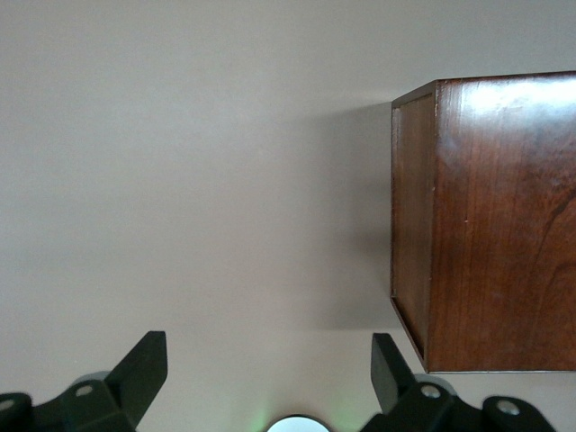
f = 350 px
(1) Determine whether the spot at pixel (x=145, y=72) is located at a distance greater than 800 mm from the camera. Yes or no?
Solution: No.
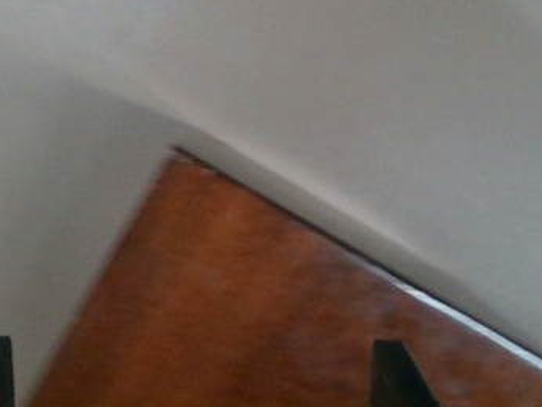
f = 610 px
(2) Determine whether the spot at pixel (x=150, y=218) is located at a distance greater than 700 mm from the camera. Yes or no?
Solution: No.
